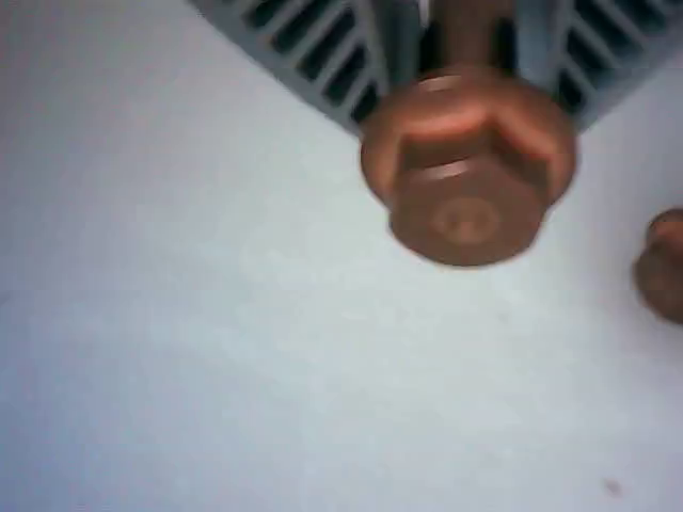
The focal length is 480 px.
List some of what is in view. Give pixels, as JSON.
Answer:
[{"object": "copper bolt", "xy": [464, 176]}]

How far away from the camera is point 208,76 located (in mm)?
187

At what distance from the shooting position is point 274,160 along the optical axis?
196 mm

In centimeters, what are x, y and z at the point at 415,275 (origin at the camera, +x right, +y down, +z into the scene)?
(3.2, 0.8, 20.8)

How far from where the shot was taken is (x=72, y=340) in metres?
0.248

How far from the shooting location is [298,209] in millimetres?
203

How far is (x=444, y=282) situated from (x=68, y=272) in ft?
0.579

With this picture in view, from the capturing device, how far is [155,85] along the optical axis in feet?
0.627

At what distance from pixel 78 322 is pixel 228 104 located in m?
0.139

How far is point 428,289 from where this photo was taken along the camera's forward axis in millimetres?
210

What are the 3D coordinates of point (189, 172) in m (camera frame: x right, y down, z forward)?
(-0.064, -0.036, 0.203)

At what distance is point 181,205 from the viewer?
21.0cm

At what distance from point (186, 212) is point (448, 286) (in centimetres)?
11.8

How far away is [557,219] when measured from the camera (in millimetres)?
189

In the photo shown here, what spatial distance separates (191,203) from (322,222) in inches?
2.27
